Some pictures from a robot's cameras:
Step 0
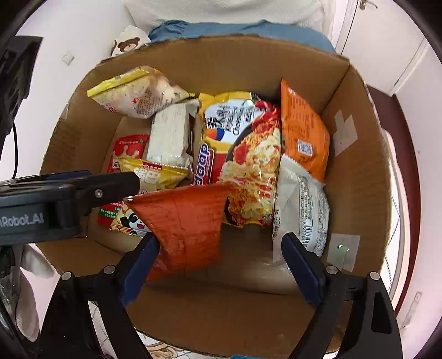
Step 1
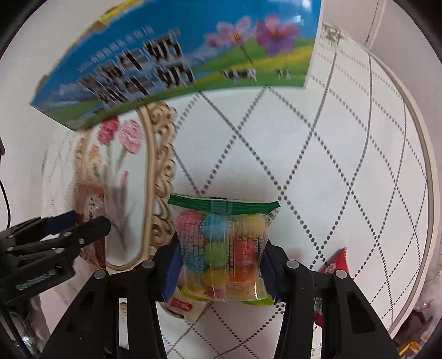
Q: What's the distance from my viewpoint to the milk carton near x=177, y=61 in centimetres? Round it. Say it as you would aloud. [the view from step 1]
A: thirteen centimetres
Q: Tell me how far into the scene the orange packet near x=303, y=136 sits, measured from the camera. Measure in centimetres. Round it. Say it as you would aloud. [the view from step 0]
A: fifteen centimetres
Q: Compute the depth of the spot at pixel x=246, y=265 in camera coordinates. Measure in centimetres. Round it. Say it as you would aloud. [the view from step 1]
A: nine centimetres
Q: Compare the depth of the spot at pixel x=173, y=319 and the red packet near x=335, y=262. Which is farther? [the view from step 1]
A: the spot at pixel x=173, y=319
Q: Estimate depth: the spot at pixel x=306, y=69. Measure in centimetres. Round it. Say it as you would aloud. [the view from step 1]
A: thirteen centimetres
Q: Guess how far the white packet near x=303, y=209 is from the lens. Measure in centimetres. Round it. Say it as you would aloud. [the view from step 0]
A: twelve centimetres
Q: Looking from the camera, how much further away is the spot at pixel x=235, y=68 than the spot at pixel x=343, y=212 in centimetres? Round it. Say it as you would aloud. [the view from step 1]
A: three centimetres
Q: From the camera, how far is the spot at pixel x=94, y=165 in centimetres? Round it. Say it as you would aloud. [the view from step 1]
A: nineteen centimetres
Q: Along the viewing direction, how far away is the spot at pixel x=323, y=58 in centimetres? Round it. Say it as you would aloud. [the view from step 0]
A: eleven centimetres
